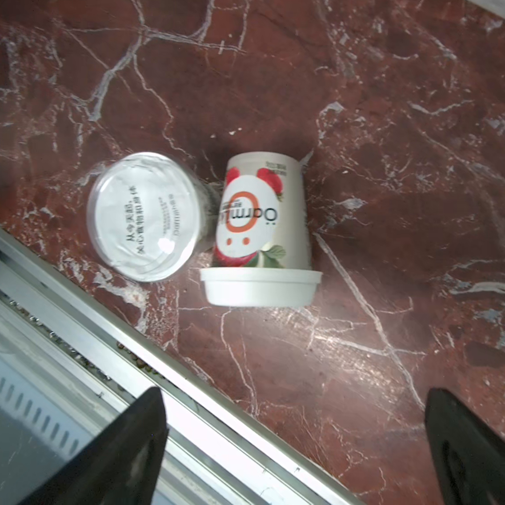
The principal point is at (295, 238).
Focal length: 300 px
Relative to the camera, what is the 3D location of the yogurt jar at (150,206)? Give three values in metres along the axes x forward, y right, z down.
(0.179, -0.085, -0.015)

